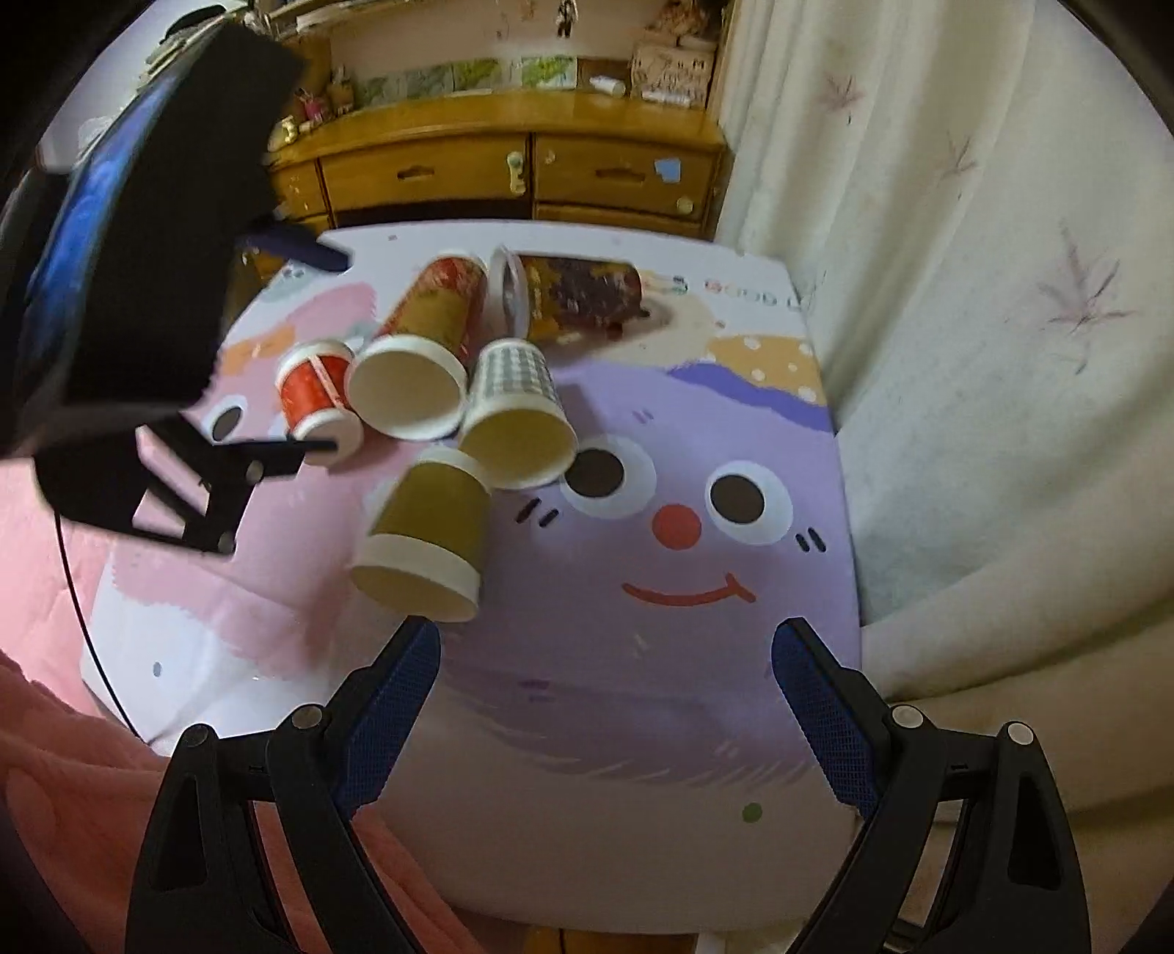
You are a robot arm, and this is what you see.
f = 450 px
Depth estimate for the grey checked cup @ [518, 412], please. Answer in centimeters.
28.0cm from the camera.
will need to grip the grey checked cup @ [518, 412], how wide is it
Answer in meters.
Somewhere near 0.073m.
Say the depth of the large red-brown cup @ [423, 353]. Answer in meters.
0.273m, roughly.
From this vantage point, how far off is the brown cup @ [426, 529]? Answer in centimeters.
Around 24.1cm.
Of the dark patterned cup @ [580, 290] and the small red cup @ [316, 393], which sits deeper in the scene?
The dark patterned cup, it's more distant.
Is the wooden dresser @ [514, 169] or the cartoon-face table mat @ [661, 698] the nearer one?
The cartoon-face table mat is closer to the camera.
